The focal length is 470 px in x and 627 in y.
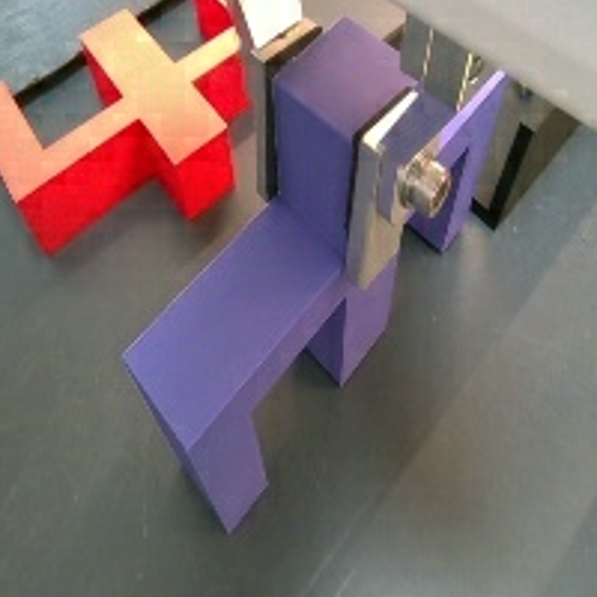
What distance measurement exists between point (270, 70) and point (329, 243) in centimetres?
4.5

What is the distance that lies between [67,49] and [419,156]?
0.822 ft

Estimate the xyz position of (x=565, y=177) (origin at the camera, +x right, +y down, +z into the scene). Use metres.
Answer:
(0.142, -0.048, 0.248)

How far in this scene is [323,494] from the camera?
0.18 metres

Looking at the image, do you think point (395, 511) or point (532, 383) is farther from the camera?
point (532, 383)

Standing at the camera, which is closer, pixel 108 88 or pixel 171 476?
pixel 171 476

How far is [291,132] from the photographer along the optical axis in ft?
0.47

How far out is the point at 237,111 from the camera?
0.27m

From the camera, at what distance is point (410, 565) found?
168mm

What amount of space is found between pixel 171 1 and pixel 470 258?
9.33 inches

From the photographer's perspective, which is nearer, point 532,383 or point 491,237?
point 532,383

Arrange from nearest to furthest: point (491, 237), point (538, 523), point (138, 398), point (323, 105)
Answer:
1. point (323, 105)
2. point (538, 523)
3. point (138, 398)
4. point (491, 237)

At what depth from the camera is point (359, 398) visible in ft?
0.64

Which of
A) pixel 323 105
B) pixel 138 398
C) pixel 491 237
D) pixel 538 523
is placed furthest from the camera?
pixel 491 237

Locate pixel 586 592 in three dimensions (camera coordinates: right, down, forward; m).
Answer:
(0.102, 0.078, 0.164)

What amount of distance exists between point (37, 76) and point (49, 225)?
0.319 ft

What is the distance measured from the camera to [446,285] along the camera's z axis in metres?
0.22

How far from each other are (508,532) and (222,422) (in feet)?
0.37

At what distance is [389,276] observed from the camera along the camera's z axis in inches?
7.57

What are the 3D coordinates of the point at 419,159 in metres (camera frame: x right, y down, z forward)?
(0.032, -0.027, 0.122)

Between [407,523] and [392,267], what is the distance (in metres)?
0.07

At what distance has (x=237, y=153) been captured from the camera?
25.8cm

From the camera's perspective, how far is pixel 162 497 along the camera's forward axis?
0.589ft
